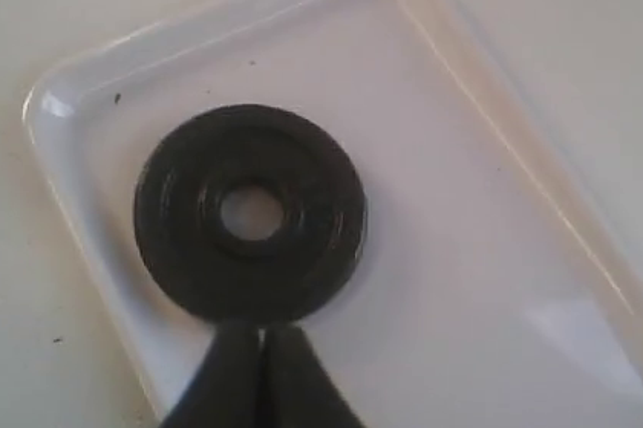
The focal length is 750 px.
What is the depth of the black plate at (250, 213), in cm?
28.4
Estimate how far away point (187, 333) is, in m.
0.276
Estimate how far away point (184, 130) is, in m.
0.298
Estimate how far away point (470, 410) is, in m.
0.272
